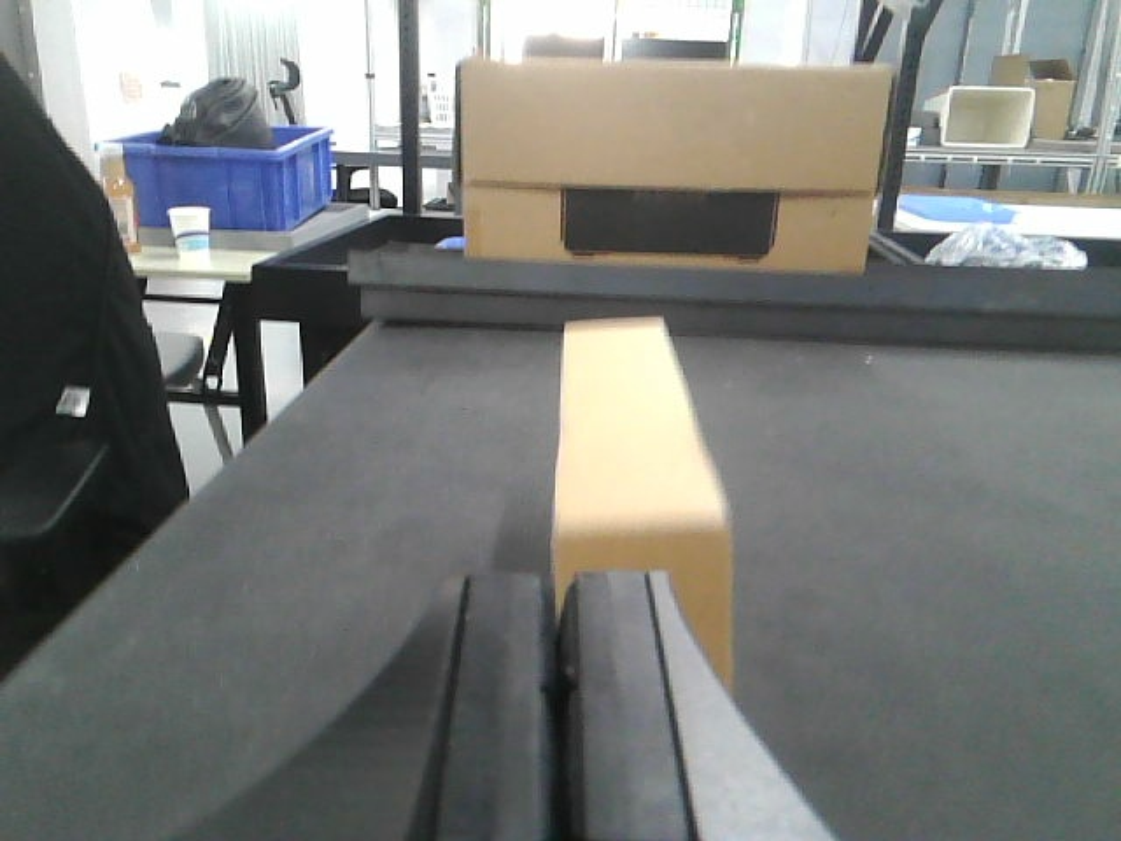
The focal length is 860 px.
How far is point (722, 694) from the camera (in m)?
0.09
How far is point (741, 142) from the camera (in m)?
0.96
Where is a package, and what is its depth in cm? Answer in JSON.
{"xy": [631, 456], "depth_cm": 30.3}
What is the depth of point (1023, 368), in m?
0.91
